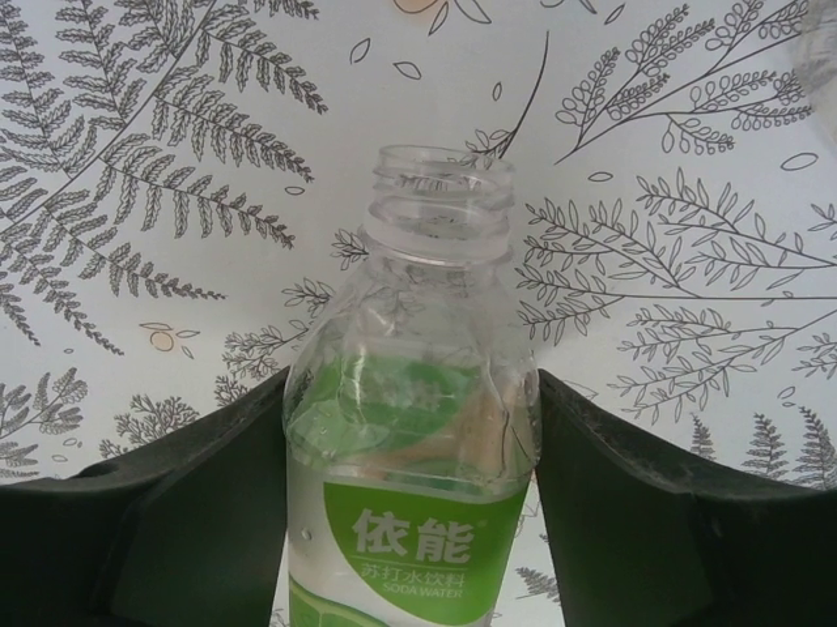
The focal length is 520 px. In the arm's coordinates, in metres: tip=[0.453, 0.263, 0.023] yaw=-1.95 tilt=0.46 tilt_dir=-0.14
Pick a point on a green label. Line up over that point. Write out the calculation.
Green label: pixel (432, 554)
Going straight down, the gripper lands at: (415, 377)
Gap right in the image ≈ 0.010 m
Gap up in the image ≈ -0.015 m
Image right, in the arm's axes = (cos(yaw), sin(yaw)) = (cos(-1.95), sin(-1.95)) = (-0.370, -0.929)
Image up, in the arm's axes = (-sin(yaw), cos(yaw)) = (0.929, -0.370)
Move = gap right × image right + gap up × image up = 0.010 × (-0.370, -0.929) + (-0.015) × (0.929, -0.370) = (-0.018, -0.004) m
Goal = tip + move = (0.453, 0.263) + (-0.018, -0.004) = (0.435, 0.259) m
Length of the move = √((-0.018)² + (-0.004)²) = 0.018 m
Lined up before moving (within 0.02 m)? 0.018 < 0.02, so yes
